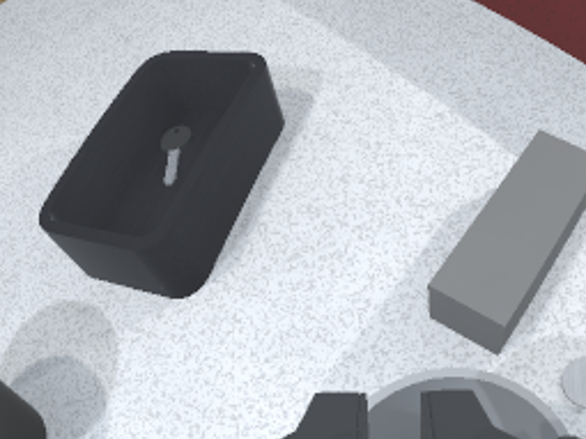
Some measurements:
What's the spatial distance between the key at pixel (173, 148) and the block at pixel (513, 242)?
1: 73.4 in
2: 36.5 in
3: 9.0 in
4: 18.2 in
3
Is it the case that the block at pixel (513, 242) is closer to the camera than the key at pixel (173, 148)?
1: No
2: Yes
2
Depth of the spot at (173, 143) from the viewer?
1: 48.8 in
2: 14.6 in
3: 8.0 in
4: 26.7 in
2
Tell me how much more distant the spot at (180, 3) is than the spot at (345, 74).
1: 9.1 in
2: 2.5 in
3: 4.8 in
3
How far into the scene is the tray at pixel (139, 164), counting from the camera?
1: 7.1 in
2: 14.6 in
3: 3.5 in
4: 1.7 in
2
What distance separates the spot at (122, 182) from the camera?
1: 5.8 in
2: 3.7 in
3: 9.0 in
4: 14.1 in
4
